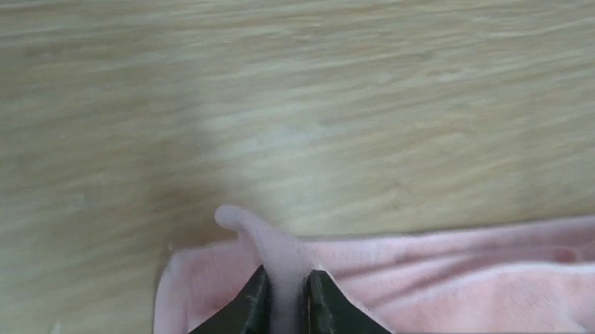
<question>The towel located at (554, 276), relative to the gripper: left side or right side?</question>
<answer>right</answer>
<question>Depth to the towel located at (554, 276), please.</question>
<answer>10.2 inches</answer>
